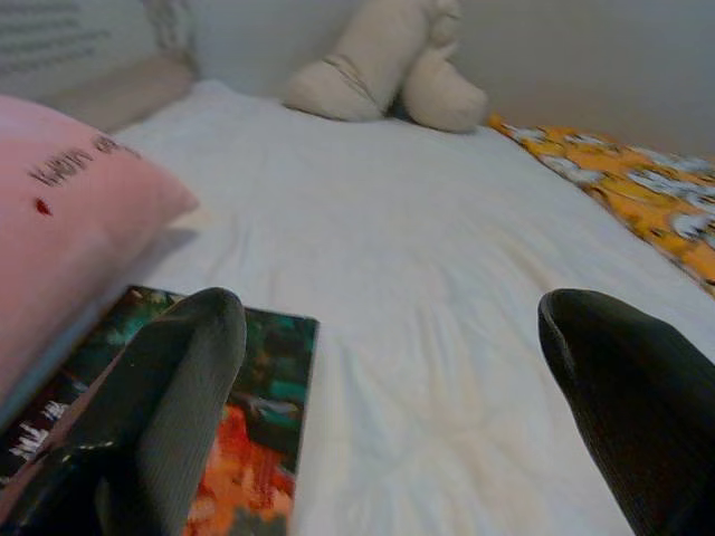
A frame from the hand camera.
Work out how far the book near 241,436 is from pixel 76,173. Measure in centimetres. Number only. 19.7
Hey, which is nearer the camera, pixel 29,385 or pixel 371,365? pixel 29,385
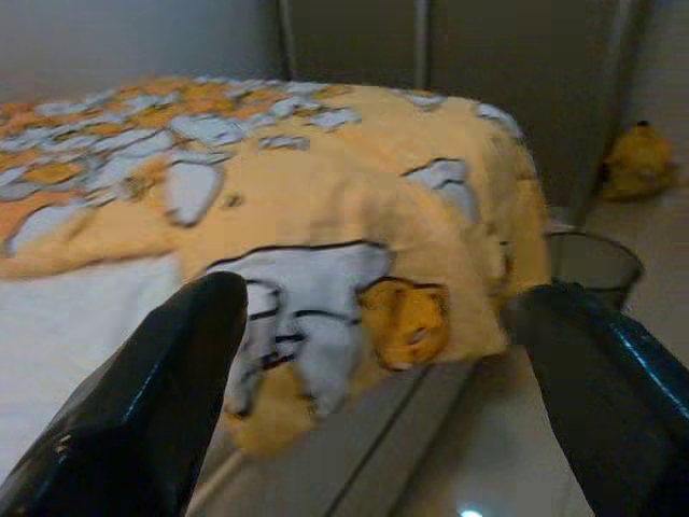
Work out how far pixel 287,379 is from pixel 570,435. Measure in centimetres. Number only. 33.7
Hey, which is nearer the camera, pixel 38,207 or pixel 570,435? pixel 570,435
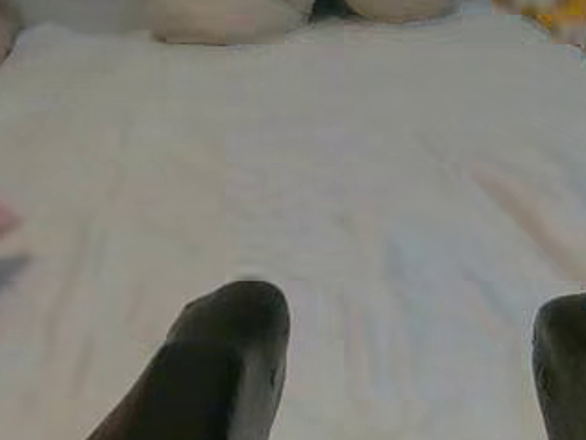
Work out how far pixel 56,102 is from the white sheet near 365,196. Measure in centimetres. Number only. 47.4
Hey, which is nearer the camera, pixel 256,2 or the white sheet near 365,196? white sheet near 365,196
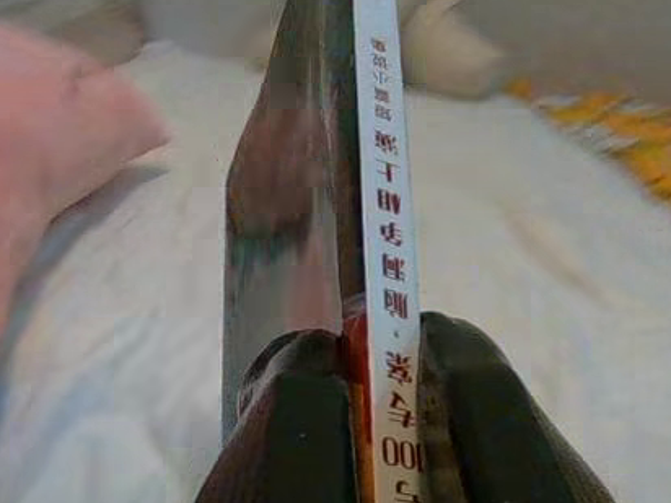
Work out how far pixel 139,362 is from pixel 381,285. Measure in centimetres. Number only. 33.2
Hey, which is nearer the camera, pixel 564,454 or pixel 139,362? pixel 564,454
